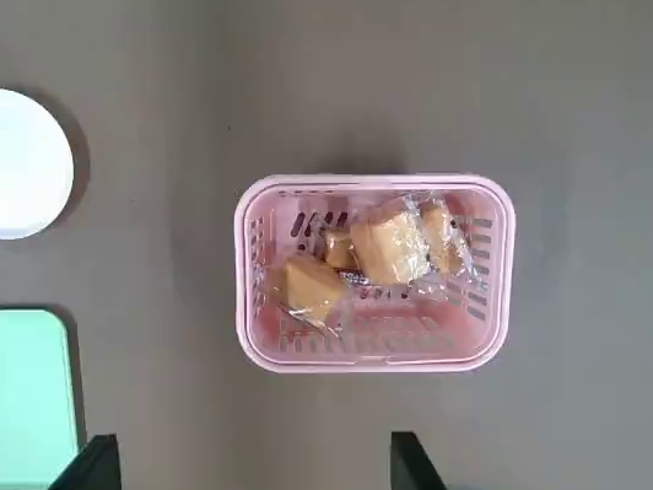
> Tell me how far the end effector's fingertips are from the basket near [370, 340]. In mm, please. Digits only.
411
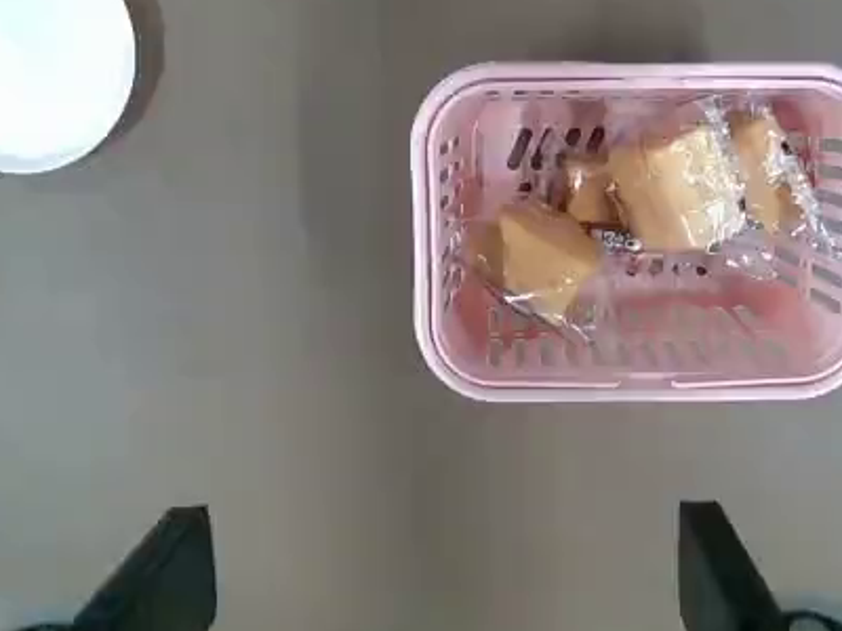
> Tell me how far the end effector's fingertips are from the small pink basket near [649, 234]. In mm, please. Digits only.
409
